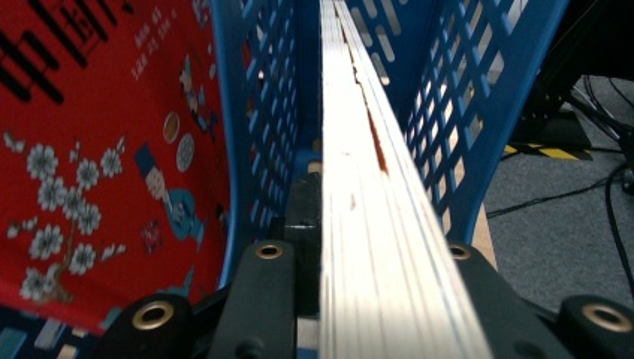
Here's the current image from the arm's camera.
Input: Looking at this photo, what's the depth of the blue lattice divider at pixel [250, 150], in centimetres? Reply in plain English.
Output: From where the picture was taken, the blue lattice divider at pixel [250, 150] is about 12.2 centimeters away.
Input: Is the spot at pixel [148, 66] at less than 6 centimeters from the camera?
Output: Nope.
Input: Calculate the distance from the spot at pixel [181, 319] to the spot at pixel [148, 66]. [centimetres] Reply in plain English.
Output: In the real scene, the spot at pixel [181, 319] and the spot at pixel [148, 66] are separated by 8.4 centimeters, point to point.
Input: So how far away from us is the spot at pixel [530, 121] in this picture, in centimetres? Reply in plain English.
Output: The spot at pixel [530, 121] is at a depth of 111.0 centimeters.
